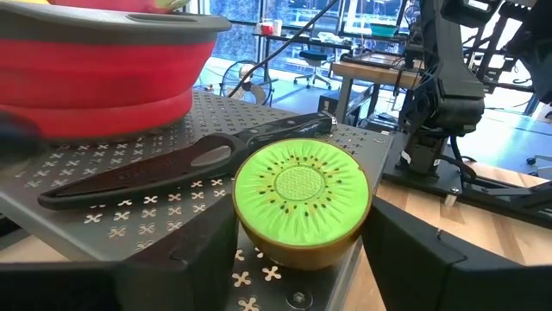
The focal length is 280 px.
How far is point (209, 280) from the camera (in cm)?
7.0
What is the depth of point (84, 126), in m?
0.163
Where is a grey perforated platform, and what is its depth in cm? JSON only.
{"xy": [112, 215], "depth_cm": 12.2}
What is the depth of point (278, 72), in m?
4.369
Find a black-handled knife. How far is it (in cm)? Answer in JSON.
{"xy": [172, 164], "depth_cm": 14.4}
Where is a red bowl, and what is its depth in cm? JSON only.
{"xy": [104, 70], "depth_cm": 14.5}
